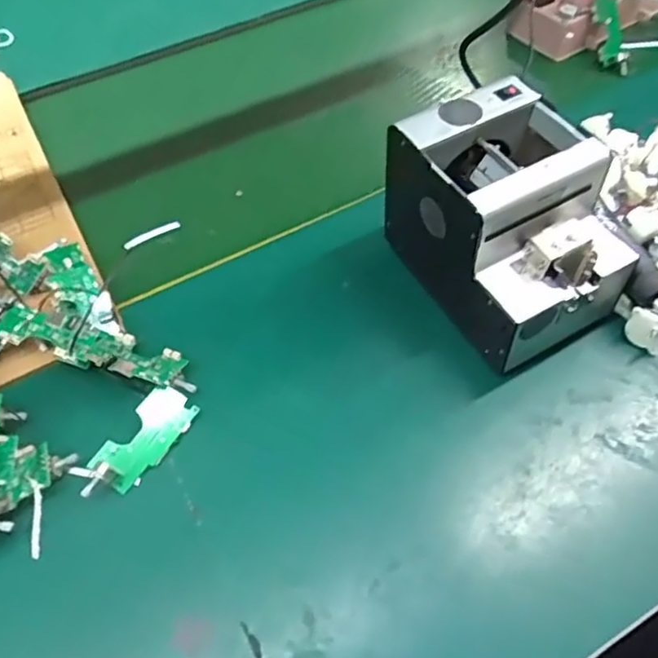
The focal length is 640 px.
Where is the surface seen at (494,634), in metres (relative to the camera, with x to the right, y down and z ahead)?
(0.115, 0.212, 0.455)

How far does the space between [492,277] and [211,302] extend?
0.818 ft

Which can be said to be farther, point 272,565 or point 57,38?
point 57,38

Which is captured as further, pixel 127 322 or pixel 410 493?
pixel 127 322

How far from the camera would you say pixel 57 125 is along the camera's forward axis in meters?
1.490

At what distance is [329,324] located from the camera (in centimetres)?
58.3

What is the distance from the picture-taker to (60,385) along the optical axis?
546mm

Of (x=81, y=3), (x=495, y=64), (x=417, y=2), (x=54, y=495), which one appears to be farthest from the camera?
(x=81, y=3)

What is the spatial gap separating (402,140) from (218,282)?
21.5 centimetres

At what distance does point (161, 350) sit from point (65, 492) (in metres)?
0.133

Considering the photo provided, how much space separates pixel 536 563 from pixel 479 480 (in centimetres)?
6.8

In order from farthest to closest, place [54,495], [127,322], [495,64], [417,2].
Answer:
1. [417,2]
2. [495,64]
3. [127,322]
4. [54,495]

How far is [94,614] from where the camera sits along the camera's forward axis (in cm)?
46.5

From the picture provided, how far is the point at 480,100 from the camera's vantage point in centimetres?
51.8

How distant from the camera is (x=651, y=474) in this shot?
1.607ft

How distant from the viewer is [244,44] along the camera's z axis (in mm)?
1116

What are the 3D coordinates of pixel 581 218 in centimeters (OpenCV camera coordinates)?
(20.6, -9.0, 51.6)

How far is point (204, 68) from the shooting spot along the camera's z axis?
122.5 centimetres

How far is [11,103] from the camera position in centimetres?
79.5

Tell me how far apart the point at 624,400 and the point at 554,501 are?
4.23 inches

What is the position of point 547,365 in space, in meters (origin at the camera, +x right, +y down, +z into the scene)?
(0.184, 0.031, 0.541)

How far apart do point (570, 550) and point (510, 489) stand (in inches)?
2.29
